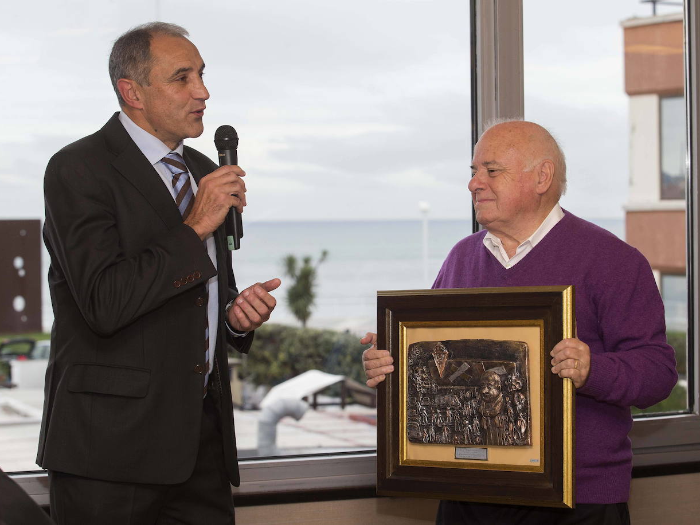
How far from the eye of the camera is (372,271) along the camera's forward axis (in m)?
15.6

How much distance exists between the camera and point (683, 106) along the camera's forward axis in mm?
3131

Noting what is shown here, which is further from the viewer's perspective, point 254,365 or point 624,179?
point 254,365

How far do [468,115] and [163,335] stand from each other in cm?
157

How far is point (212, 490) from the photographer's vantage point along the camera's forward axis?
2028 mm

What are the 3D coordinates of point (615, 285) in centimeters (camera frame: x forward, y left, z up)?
(190, -66, -6)

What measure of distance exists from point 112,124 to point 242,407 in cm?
775

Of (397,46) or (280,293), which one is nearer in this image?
(397,46)

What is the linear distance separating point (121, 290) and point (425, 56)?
266 cm

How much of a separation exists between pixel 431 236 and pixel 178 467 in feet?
8.34

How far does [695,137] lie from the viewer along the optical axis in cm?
306

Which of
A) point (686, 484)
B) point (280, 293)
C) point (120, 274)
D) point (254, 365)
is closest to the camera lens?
point (120, 274)

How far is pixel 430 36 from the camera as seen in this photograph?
11.6 feet

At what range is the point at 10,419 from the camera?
301 centimetres

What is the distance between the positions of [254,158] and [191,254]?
3.78m

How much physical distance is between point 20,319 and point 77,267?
1.43m

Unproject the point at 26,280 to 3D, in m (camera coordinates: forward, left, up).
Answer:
(2.98, 1.24, -0.07)

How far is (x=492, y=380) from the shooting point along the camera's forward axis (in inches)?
73.2

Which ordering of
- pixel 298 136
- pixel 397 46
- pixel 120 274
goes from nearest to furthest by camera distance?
1. pixel 120 274
2. pixel 397 46
3. pixel 298 136

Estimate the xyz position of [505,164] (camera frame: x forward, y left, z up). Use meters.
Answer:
(2.02, -0.41, 0.26)

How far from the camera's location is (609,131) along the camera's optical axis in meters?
3.42

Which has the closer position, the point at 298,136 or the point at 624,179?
the point at 624,179

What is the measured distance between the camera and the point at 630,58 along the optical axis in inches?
132
